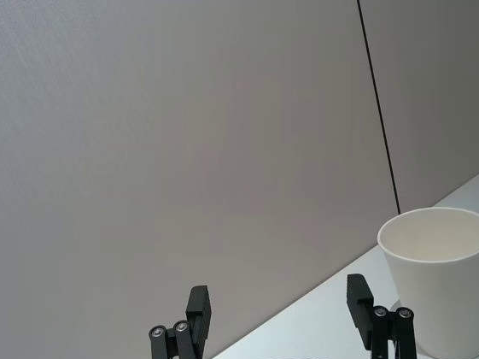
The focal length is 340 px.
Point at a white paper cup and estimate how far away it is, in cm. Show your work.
Location: (437, 248)
Edge pixels: (427, 353), (438, 207)
Size in pixels = sqrt((438 - 427)**2 + (353 - 207)**2) = 146 px
Actual size ~ 13.0 cm
Distance from the camera = focal length * actual size / size in pixels = 340 * 13.0 / 146 = 30.3 cm
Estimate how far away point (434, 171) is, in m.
0.533
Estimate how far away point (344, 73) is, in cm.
41.9
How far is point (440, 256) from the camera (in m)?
0.314
